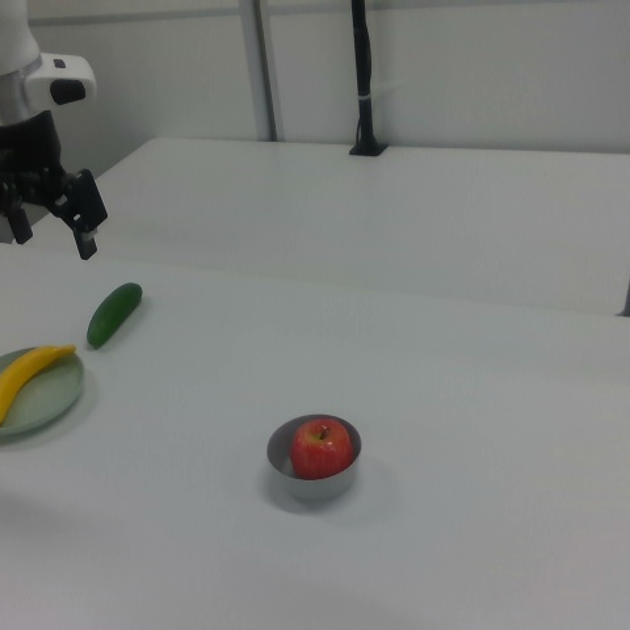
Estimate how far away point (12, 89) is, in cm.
74.0
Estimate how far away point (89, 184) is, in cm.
81.9
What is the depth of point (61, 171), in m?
0.82
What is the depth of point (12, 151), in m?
0.78
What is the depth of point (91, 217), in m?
0.83
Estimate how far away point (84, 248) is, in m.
0.86
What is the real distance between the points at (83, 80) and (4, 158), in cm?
11.0
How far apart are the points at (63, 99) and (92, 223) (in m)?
0.13
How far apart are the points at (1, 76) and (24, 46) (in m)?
0.04
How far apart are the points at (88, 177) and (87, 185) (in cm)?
0.8
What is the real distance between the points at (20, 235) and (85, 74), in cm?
22.2
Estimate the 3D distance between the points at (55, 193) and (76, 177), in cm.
3.6
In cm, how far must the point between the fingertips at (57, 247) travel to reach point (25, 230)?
4.6
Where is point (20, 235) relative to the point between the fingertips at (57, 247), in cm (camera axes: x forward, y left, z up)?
0.6, 4.3, 1.4
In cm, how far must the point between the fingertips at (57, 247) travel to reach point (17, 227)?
5.0
